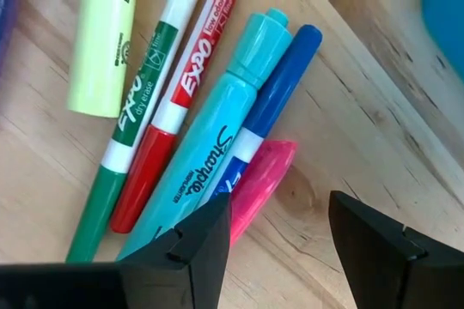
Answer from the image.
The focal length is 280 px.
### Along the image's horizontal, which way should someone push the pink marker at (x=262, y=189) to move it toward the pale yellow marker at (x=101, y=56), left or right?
Left.

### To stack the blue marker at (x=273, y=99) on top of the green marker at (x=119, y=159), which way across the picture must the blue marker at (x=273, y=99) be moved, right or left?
Left.

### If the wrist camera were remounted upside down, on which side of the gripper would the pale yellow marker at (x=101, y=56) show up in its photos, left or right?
Right.

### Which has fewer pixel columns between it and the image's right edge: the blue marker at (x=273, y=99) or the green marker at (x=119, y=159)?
The blue marker.

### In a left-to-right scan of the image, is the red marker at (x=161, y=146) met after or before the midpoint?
Before.

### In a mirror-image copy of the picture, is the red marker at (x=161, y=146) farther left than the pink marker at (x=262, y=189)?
No.

